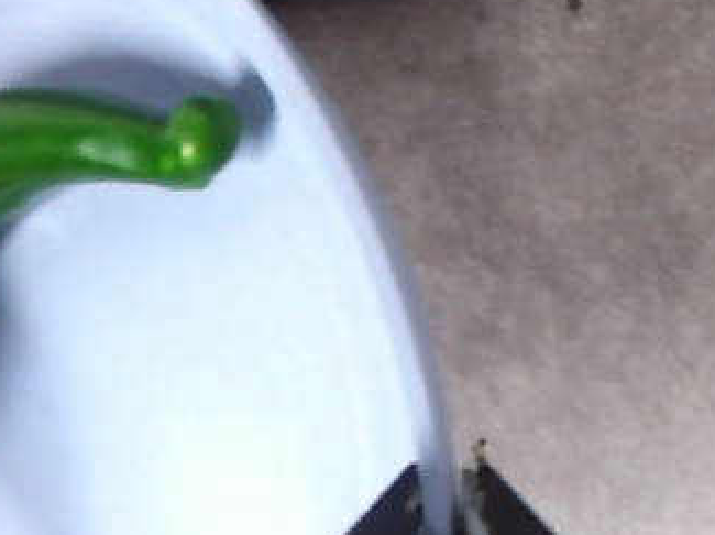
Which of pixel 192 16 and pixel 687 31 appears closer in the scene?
pixel 192 16

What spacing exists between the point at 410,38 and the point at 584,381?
0.305ft

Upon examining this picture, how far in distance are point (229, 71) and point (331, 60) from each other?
11.2cm

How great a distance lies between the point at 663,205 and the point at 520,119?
0.129 feet

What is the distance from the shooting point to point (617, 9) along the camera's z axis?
0.21m

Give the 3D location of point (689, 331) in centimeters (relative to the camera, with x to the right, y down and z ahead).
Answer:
(7.2, 1.4, 21.0)

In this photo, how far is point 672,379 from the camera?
21.3 cm

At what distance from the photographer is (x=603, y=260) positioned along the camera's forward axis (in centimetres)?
22.0

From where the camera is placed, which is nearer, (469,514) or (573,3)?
(469,514)

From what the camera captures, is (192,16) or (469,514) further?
(192,16)

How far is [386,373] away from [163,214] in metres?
0.05

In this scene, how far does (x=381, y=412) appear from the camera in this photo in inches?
5.77

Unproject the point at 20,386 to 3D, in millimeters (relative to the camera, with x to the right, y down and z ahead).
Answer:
(-63, 23, 193)

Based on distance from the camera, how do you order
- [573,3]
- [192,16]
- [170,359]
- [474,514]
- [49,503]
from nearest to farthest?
1. [474,514]
2. [192,16]
3. [170,359]
4. [49,503]
5. [573,3]

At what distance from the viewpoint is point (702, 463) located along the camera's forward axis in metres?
0.21

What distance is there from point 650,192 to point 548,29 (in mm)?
44

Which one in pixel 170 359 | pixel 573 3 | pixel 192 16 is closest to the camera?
pixel 192 16

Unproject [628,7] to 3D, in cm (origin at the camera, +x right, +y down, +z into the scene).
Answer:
(5.8, -5.6, 21.2)

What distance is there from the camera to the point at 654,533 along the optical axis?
218mm

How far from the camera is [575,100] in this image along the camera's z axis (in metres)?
0.22

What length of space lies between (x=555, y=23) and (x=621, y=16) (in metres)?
0.01

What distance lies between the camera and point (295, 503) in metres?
0.16

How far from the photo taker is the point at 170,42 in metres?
0.15
